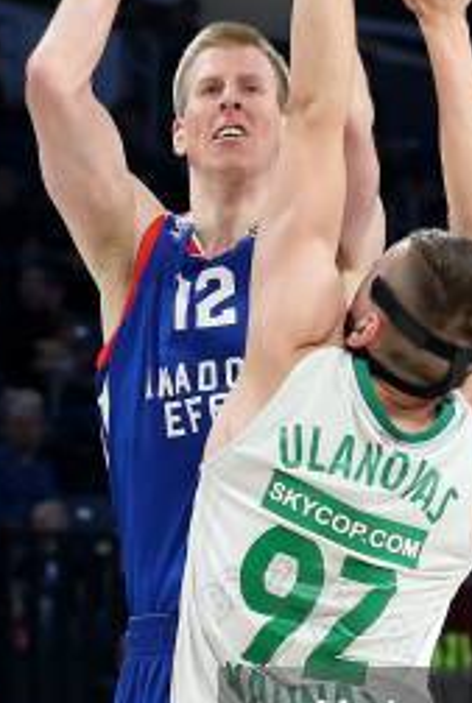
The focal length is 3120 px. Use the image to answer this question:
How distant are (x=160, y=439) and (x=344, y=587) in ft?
3.71

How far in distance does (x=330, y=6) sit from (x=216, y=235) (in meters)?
1.14

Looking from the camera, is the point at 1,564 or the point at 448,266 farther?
the point at 1,564

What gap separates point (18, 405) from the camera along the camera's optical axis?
1607cm

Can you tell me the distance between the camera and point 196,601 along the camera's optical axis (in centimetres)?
473

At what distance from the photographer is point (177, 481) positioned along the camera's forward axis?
568 centimetres

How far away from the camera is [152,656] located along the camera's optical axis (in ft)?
18.6

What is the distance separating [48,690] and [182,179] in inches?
273

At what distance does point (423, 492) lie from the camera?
184 inches

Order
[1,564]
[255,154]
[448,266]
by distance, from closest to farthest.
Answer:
[448,266], [255,154], [1,564]

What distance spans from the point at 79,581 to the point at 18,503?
0.98 meters

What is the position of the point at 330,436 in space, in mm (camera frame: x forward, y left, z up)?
(4618, -141, -126)

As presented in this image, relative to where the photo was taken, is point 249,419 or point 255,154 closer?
point 249,419

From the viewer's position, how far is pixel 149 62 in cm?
2260

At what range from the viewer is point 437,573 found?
474 cm

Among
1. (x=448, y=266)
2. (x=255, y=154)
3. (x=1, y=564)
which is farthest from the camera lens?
(x=1, y=564)

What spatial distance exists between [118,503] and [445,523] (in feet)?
3.99

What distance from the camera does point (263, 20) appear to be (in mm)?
26629

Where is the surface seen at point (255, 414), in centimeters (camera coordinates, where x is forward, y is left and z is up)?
(467, -3, -9)

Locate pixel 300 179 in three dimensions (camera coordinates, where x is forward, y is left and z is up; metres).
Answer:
(4.78, -0.10, 0.26)

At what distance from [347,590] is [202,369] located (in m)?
1.14

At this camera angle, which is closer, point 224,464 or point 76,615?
point 224,464

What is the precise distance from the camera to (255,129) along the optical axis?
19.2 feet
